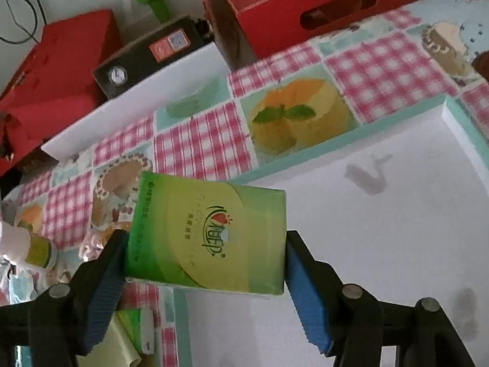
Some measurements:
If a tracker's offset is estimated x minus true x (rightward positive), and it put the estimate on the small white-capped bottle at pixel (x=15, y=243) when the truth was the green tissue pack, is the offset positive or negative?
negative
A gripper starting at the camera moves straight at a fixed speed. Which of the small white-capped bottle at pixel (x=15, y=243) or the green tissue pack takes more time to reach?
the small white-capped bottle
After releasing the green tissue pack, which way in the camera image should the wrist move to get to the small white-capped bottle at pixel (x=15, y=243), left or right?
left
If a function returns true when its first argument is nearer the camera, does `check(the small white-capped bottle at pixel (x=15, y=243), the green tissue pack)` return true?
no
